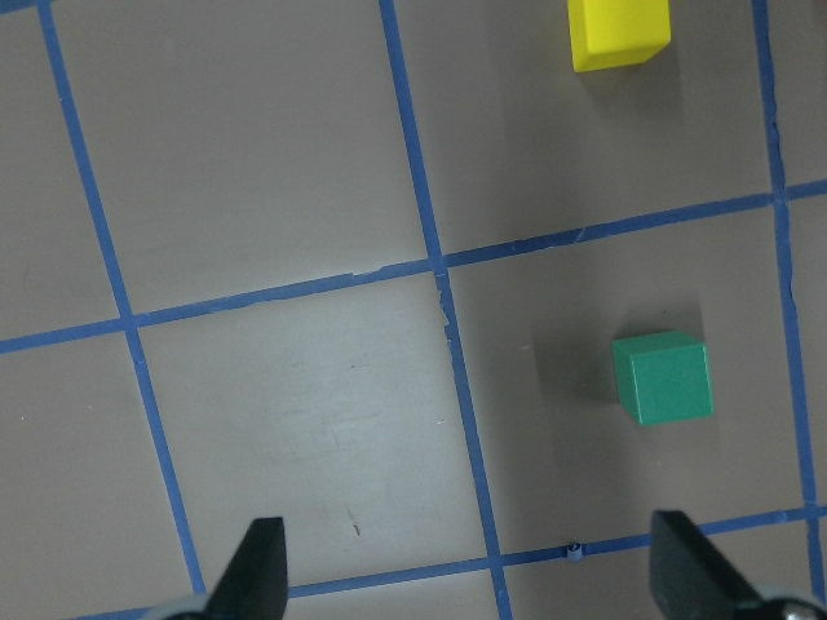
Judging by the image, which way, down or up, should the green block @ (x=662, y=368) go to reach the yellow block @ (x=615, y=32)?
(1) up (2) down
1
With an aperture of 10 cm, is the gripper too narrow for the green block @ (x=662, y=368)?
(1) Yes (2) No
2
